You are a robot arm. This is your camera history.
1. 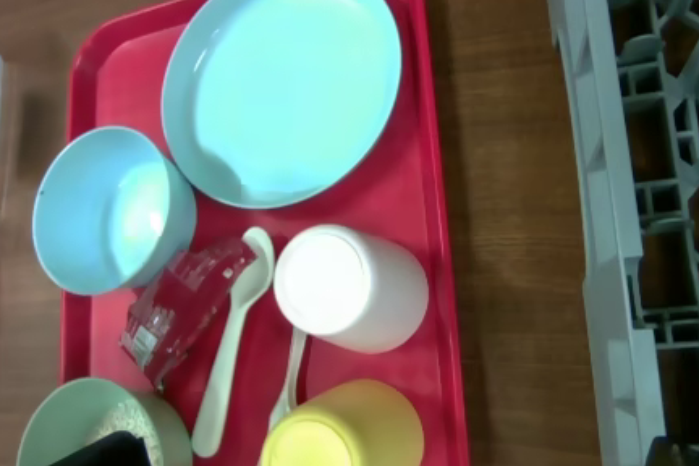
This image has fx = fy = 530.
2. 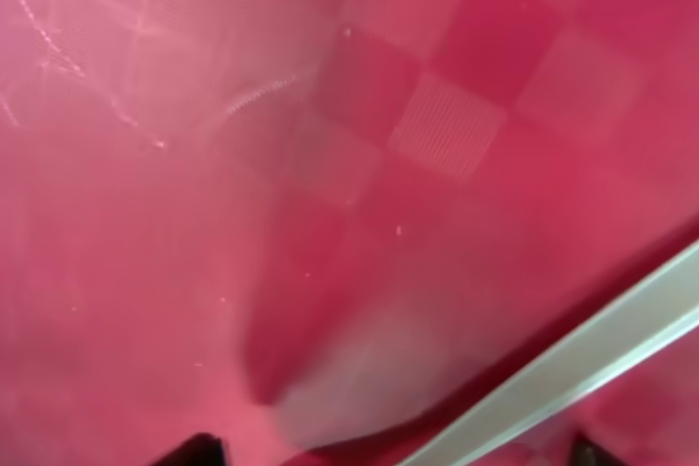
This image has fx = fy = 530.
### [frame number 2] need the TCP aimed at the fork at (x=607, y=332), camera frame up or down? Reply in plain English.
Judging by the wrist camera, the tool tip reaches alignment with the fork at (x=607, y=332) by moving up.

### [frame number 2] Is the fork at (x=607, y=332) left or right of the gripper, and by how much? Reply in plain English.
Measured sideways from the fingers, the position of the fork at (x=607, y=332) is 0.033m right.

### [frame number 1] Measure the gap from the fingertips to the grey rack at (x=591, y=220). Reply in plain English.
The grey rack at (x=591, y=220) sits 0.217m from the gripper's fingertips.

